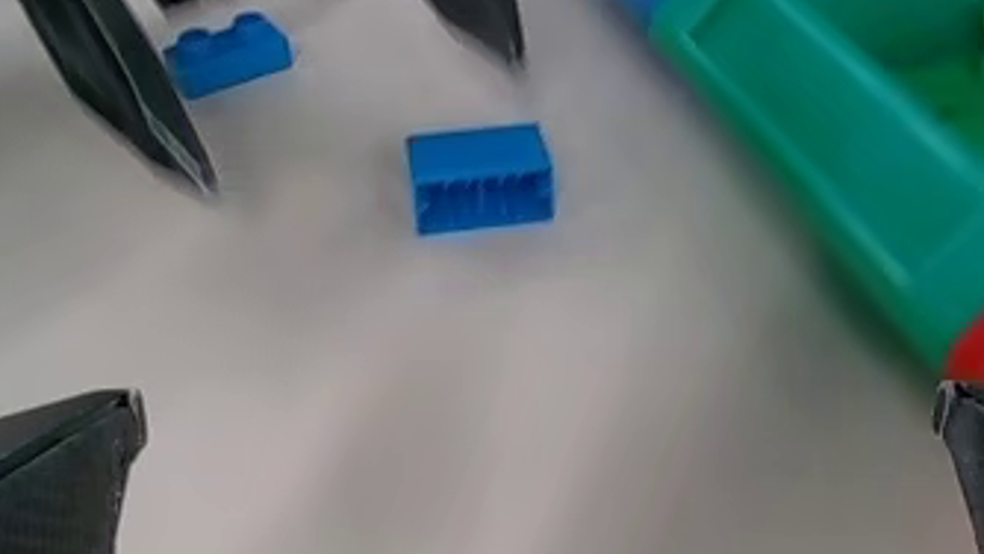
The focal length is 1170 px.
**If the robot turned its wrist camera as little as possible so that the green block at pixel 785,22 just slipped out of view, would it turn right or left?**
left

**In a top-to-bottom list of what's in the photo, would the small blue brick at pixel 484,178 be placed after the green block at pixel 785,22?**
yes

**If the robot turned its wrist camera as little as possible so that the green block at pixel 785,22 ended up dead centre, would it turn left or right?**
right

